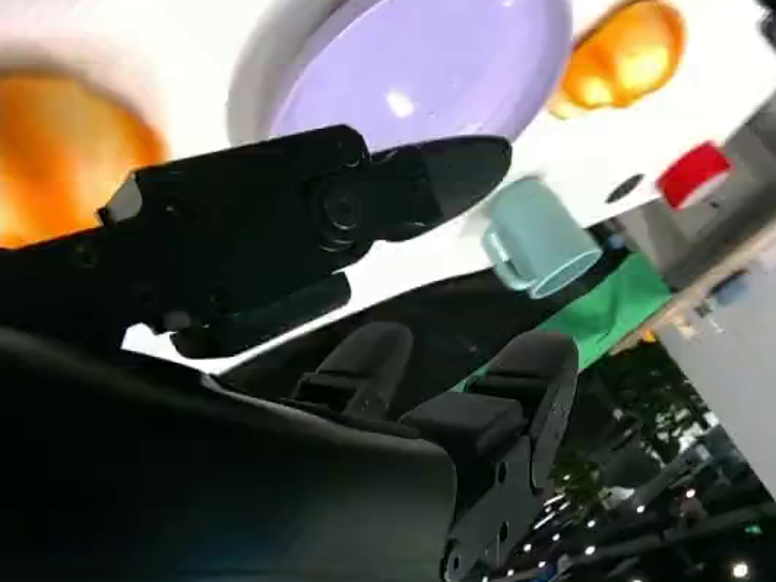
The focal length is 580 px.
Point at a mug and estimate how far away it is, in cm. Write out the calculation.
Position in the image: (537, 247)
Endpoints: (496, 271), (567, 211)
Apparent size = √((567 − 496)² + (271 − 211)²) = 93 px
Real size ≈ 8.9 cm
Depth = focal length × real size ÷ apparent size = 580 × 8.9 ÷ 93 = 55.5 cm
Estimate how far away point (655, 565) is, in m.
4.580
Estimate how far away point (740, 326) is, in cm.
250.6
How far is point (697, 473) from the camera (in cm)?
443.0
